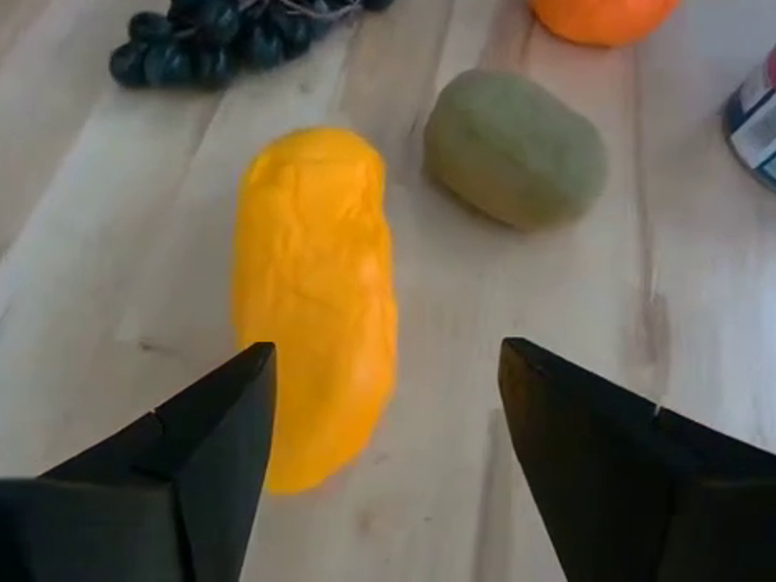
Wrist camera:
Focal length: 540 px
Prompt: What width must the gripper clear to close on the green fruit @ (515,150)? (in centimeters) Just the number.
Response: 6.7

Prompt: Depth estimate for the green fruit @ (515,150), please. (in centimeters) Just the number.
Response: 18.9

